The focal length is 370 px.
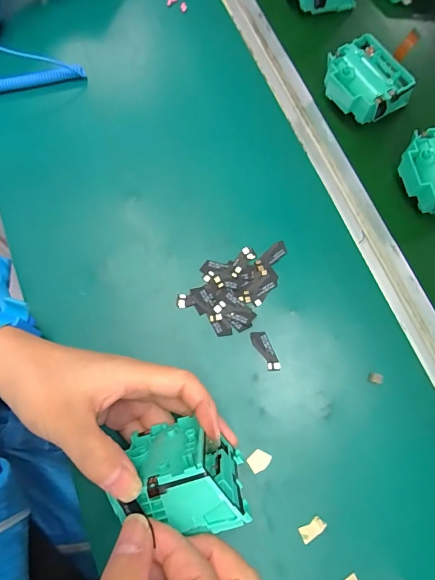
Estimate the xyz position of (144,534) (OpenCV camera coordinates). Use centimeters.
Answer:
(-3.6, 12.2, 18.2)

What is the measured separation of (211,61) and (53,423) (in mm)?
403

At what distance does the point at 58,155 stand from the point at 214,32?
0.754 ft

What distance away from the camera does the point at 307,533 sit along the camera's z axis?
0.917 feet

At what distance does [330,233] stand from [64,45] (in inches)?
14.73

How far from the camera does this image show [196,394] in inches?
9.60

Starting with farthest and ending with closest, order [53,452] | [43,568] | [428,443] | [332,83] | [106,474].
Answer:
[332,83] > [53,452] > [428,443] > [43,568] > [106,474]

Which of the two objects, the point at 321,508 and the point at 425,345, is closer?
the point at 321,508

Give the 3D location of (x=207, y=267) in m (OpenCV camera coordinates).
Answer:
(-0.009, -0.020, 0.335)

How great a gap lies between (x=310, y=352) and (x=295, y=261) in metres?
0.085

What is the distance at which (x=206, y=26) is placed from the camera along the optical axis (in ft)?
1.400

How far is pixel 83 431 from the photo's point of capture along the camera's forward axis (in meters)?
0.200

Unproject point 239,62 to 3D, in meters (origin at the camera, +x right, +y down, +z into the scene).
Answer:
(0.024, -0.257, 0.412)

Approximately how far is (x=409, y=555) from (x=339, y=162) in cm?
34.5

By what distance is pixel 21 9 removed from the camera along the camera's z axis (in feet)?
1.417

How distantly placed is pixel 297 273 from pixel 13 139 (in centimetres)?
34.4

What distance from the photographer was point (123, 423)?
27.0cm

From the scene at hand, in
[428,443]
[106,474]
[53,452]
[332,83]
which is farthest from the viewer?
[332,83]

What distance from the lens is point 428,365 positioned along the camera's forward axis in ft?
1.037

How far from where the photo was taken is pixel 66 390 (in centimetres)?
22.0

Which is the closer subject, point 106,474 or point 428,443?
point 106,474

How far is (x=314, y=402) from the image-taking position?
0.305 metres
